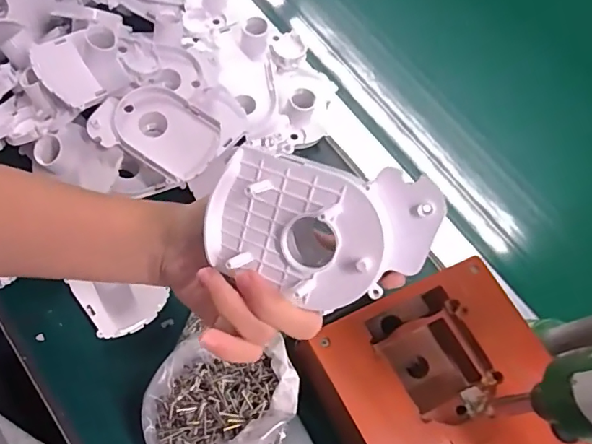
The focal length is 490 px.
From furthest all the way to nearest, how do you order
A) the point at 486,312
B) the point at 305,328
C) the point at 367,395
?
the point at 486,312 → the point at 367,395 → the point at 305,328

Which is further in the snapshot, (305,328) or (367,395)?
(367,395)

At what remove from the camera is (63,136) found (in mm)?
406

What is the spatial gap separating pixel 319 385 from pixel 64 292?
0.222 metres

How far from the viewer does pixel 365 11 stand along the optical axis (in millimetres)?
1210

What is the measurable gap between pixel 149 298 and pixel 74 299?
64 mm

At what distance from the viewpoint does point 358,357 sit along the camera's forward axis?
355mm

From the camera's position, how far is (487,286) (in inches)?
15.69

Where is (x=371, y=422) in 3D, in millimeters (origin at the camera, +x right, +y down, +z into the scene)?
(50, 139, 342)

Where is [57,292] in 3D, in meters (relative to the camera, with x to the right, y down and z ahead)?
(-0.201, 0.058, 0.381)

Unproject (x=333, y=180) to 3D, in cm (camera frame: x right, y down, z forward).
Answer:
(1.4, -1.6, 22.1)

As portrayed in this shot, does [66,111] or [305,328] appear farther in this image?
[66,111]

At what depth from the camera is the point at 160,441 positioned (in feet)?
1.078

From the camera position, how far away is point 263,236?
0.783 ft

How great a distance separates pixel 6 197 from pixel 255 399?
0.745 ft

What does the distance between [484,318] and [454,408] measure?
7.0 cm

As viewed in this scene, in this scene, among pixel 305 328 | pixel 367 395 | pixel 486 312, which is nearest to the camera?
pixel 305 328

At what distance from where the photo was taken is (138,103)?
0.411m

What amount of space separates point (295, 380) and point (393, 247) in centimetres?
17.4

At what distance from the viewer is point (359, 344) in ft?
1.174

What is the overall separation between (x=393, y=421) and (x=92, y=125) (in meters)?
0.321

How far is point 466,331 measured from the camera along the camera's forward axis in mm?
389

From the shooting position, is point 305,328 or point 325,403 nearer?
point 305,328
